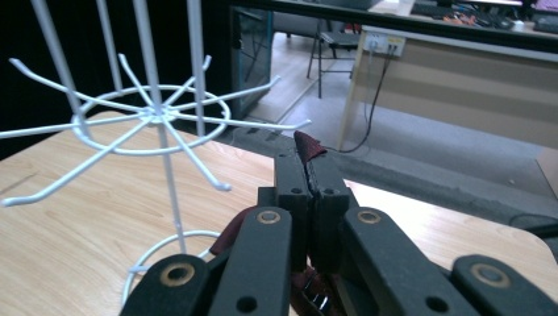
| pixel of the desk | (x=461, y=92) |
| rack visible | Yes. |
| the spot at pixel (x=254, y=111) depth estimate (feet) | 6.7 |
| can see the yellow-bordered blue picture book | No. |
